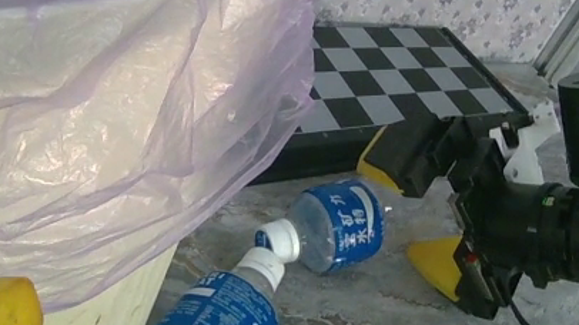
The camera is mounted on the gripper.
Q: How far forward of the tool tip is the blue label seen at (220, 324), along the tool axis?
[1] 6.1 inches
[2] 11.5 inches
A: [1]
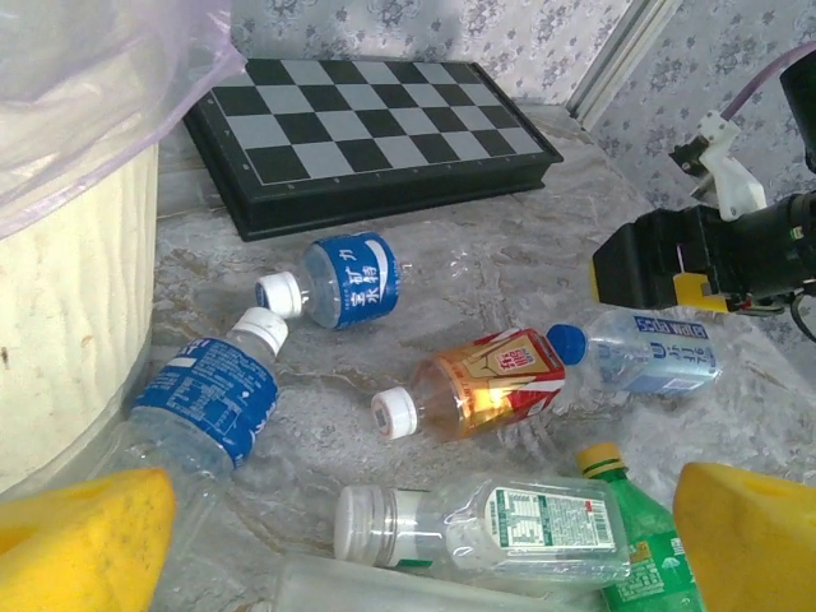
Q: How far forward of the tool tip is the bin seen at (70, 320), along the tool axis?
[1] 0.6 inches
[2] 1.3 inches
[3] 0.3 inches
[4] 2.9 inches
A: [4]
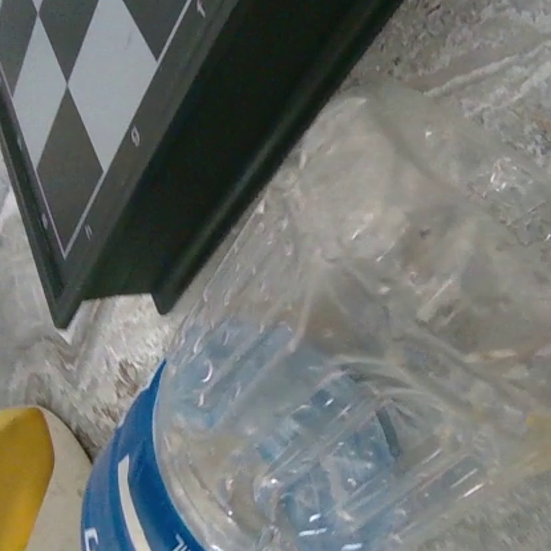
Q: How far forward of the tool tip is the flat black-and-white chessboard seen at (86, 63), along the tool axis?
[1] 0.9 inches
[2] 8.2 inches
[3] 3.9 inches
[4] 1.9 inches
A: [3]
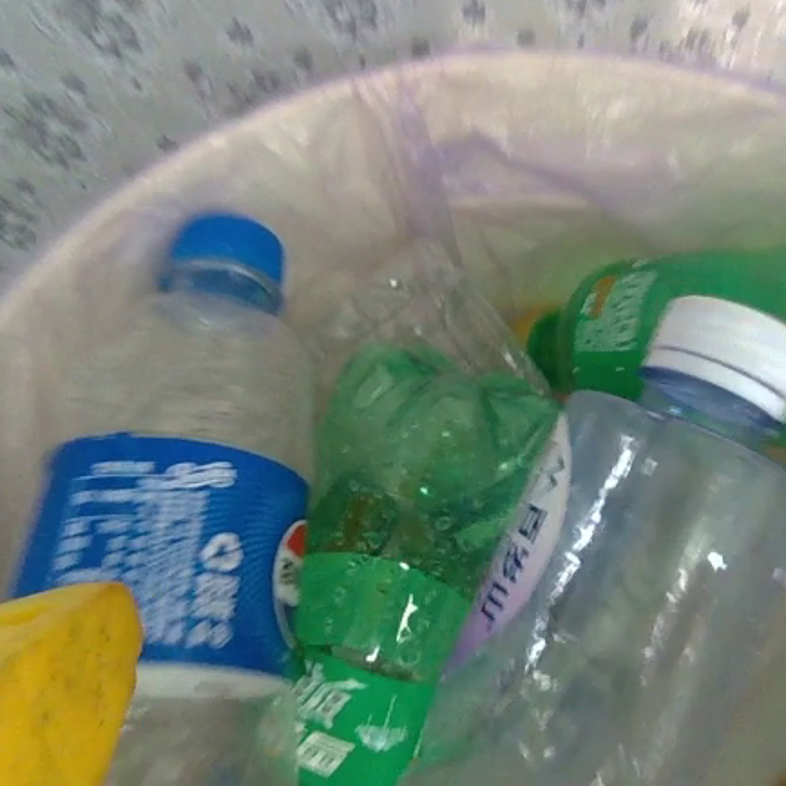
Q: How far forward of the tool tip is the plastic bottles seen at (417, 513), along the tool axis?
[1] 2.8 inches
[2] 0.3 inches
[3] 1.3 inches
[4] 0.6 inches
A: [1]
